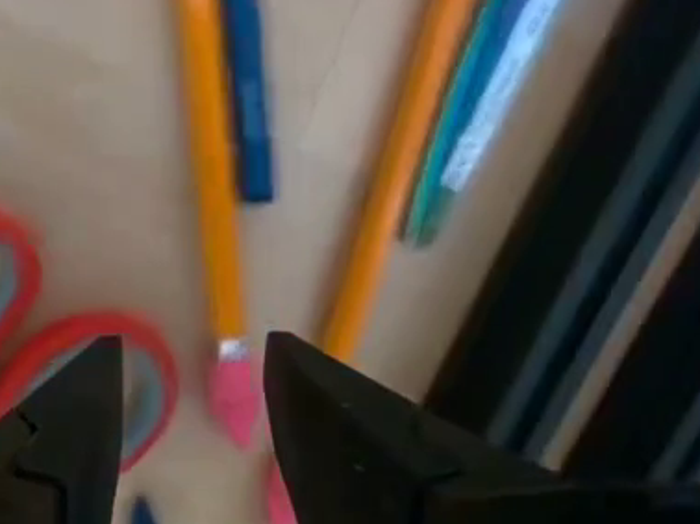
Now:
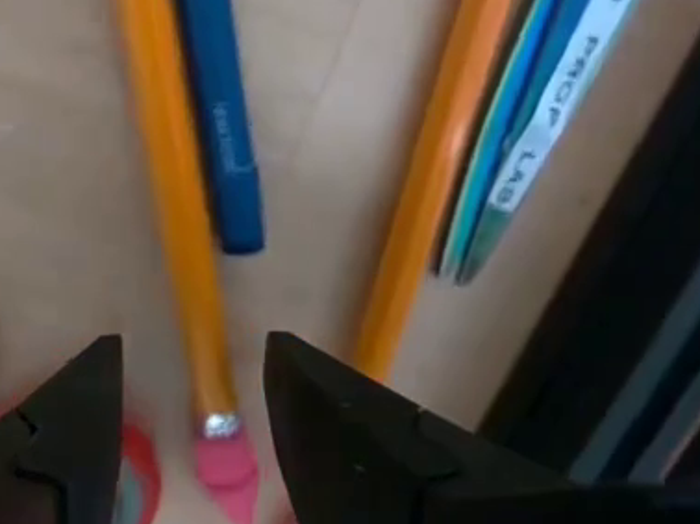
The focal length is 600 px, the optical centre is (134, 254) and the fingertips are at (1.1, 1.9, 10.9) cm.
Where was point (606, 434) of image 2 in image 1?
[534, 367]
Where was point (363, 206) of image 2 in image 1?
[349, 177]
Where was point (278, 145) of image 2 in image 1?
[288, 127]
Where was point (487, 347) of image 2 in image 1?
[442, 303]
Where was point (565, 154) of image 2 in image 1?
[498, 148]
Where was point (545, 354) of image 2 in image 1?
[486, 311]
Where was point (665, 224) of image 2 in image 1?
[571, 205]
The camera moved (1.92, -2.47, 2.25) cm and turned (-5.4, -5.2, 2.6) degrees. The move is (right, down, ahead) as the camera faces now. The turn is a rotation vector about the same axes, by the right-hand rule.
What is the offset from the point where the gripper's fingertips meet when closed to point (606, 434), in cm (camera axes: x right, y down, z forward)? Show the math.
Match in image 1: (534, 367)
Lens distortion: small
Without the rotation = (534, 367) rotated by (5.4, 5.2, -2.6) degrees = (616, 295)
Parallax in y = 295 - 434 = -139 px
Pixels from centre = 295 - 254 = 41 px
Depth = (focal length * move down - pixels from centre * move ahead) / parallax = (600 * (-2.47) - 41 * 2.25) / (-139) = (-1482 - 92.25) / (-139) = -1574.25 / (-139) = 11.3 cm
Right of the camera = (x - centre x) * depth / focal length = (606 - 134) * 11.3 / 600 = 8.9 cm
Down from the camera = (y - centre y) * depth / focal length = (434 - 254) * 11.3 / 600 = 3.4 cm
From the fingertips = (right, down, depth) - fingertips = (8.9, 3.4, 11.3) - (1.1, 1.9, 10.9) = (7.8, 1.5, 0.4) cm
Between the fingers? no
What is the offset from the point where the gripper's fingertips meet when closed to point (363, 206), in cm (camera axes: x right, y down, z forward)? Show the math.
Match in image 1: (349, 177)
Lens distortion: small
Without the rotation = (349, 177) rotated by (5.4, 5.2, -2.6) degrees = (412, 103)
Parallax in y = 103 - 206 = -103 px
Pixels from centre = 103 - 254 = -151 px
Depth = (focal length * move down - pixels from centre * move ahead) / parallax = (600 * (-2.47) - (-151) * 2.25) / (-103) = (-1482 - (-339.75)) / (-103) = -1142.25 / (-103) = 11.1 cm
Right of the camera = (x - centre x) * depth / focal length = (363 - 134) * 11.1 / 600 = 4.2 cm
Down from the camera = (y - centre y) * depth / focal length = (206 - 254) * 11.1 / 600 = -0.9 cm
From the fingertips = (right, down, depth) - fingertips = (4.2, -0.9, 11.1) - (1.1, 1.9, 10.9) = (3.1, -2.8, 0.2) cm
Between the fingers? no
